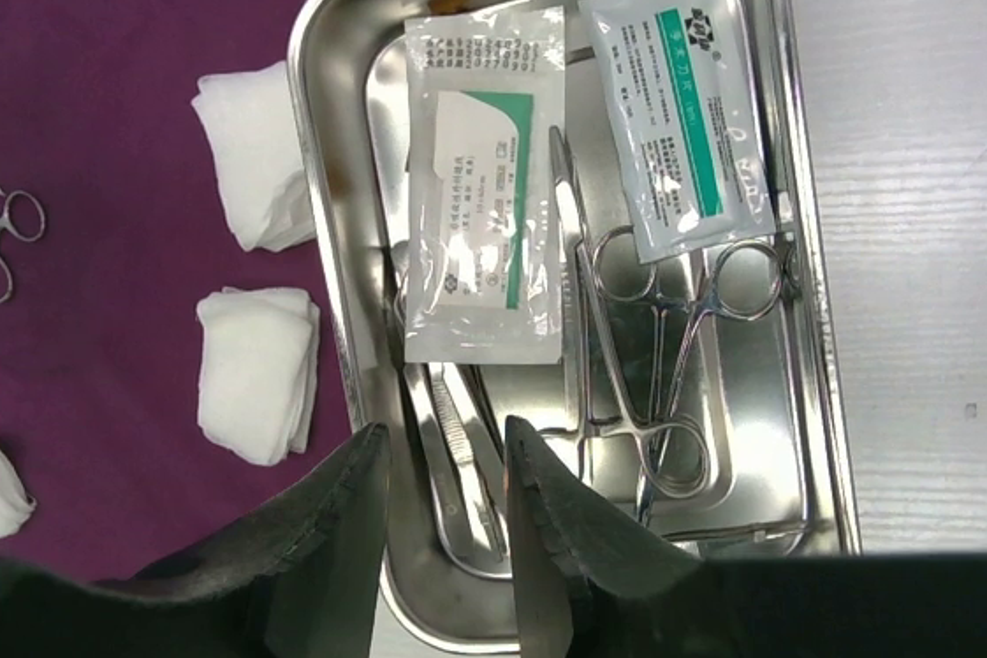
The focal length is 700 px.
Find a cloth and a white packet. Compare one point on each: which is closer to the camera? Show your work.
Cloth: pixel (245, 111), depth ~ 28.4 cm
White packet: pixel (484, 69), depth ~ 25.3 cm
Comparison: 25.3 < 28.4
Closer: white packet
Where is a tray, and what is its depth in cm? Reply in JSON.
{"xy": [766, 394], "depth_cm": 24.5}
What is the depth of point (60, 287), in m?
0.348
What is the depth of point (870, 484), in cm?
23.8
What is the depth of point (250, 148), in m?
0.284
